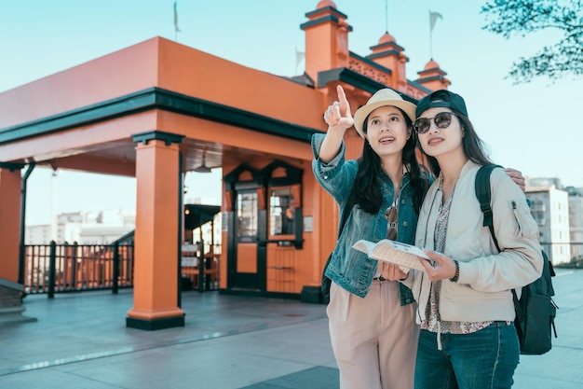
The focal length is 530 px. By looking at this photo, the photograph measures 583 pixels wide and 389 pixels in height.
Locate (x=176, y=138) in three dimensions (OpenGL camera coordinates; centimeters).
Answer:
(-172, 83, -793)

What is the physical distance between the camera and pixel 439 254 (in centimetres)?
179

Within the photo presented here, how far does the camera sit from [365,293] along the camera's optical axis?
2.21 metres

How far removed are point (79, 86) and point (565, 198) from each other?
2797 inches

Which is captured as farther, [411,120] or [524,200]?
[411,120]

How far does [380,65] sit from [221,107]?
16.7ft

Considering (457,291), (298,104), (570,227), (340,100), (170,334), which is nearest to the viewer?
(457,291)

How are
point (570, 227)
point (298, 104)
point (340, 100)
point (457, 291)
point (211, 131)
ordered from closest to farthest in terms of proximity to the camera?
point (457, 291) → point (340, 100) → point (211, 131) → point (298, 104) → point (570, 227)

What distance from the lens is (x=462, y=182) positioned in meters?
2.04

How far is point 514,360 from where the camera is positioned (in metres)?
1.89

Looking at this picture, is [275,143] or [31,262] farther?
[31,262]

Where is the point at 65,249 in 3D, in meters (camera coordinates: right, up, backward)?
(-5.30, -1.29, -12.45)

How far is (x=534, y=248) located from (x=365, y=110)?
0.93 m

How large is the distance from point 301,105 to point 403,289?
850 cm

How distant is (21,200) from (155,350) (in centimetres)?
640

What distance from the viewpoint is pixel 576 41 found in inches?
310

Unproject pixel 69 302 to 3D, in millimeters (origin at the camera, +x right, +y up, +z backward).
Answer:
(-4672, -2273, -11164)

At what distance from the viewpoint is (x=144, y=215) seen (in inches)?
301

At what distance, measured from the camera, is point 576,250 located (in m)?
23.4

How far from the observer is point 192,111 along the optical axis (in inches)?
319

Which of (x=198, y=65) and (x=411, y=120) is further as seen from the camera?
(x=198, y=65)

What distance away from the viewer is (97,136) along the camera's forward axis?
8.58m

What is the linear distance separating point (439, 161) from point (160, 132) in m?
6.12
